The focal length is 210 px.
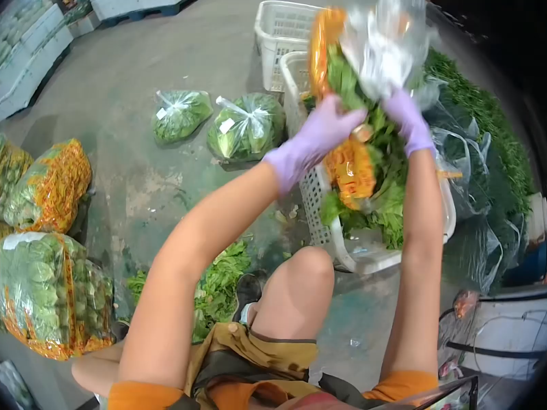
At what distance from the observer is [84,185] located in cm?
67.9

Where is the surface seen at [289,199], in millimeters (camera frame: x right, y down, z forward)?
(66, -23, 839)

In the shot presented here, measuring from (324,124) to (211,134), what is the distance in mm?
690

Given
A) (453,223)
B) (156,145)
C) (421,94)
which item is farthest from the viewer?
(156,145)

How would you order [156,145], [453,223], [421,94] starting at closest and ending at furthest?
[421,94] < [453,223] < [156,145]

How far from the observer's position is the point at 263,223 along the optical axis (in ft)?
2.695

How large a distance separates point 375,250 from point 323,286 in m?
0.272

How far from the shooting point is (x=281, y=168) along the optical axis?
233mm

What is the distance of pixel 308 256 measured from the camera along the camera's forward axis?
39.8cm

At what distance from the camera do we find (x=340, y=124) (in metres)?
0.239

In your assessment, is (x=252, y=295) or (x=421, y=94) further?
(x=252, y=295)

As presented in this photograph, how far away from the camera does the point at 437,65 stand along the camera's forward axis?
69.2cm

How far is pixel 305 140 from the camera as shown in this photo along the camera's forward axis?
0.767 feet

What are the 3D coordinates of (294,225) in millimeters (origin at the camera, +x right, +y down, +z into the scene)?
(83, 82, 833)

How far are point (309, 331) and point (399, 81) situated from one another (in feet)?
1.767

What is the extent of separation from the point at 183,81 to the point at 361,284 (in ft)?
4.336

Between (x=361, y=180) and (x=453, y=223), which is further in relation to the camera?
(x=453, y=223)

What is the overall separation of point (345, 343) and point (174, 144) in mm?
1184

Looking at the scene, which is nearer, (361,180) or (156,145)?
(361,180)

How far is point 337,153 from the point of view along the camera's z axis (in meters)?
0.407

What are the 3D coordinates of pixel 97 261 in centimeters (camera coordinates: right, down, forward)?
(-82.1, 27.5, 69.5)

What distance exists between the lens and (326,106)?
0.256m

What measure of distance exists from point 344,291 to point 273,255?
329 mm
